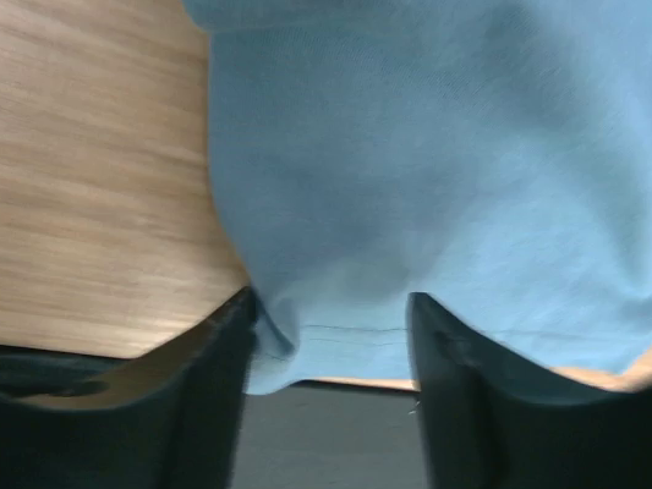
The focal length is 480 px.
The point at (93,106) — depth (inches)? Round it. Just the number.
4
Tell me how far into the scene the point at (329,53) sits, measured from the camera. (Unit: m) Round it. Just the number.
0.12
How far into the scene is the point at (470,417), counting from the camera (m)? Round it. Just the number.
0.07
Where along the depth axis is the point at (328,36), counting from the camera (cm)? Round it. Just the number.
11
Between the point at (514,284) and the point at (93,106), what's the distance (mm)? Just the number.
140
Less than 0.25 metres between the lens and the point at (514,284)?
yep
